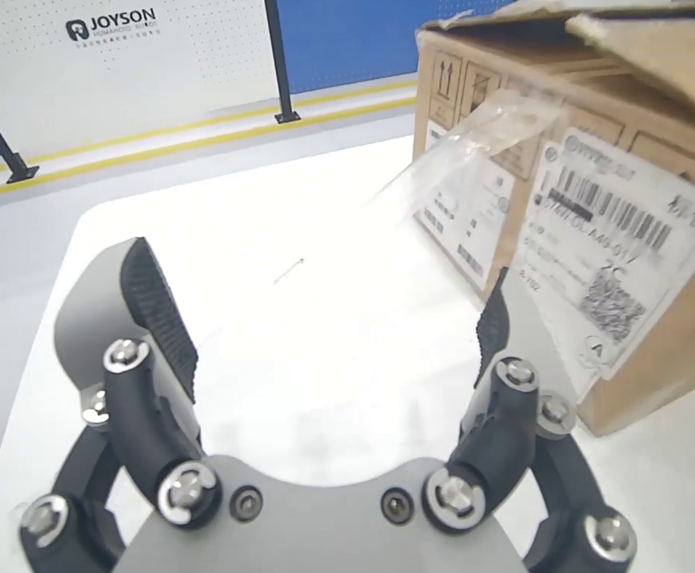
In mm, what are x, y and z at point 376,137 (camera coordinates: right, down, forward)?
(153, -765, 1810)

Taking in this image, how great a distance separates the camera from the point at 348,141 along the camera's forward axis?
1.793 m

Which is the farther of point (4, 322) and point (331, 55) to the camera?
point (331, 55)

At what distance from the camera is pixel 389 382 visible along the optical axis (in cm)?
24.5

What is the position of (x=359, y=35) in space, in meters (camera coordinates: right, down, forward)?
(0.070, -1.381, 1.863)

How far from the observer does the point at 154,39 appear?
1.527 metres

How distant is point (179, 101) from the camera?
69.18 inches

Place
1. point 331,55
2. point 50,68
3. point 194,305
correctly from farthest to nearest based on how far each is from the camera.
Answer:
point 331,55 → point 50,68 → point 194,305

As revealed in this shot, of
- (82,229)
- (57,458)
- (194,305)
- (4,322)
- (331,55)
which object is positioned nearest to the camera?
(57,458)

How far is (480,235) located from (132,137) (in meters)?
2.140

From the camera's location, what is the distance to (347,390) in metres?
0.242

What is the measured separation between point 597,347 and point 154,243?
0.362 metres

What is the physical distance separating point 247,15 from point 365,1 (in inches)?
24.80

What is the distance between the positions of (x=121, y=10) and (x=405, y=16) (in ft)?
4.762

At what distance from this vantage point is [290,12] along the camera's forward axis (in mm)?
1666

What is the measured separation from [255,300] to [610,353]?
0.231 m

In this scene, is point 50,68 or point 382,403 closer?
point 382,403

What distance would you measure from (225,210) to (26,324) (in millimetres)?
1080

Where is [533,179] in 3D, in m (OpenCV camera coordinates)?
(0.098, -0.056, 0.192)

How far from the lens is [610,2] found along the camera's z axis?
2.194 meters

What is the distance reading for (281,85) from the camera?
6.199 ft

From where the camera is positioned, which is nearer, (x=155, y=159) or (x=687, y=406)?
(x=687, y=406)

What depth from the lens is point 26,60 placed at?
1.388 metres
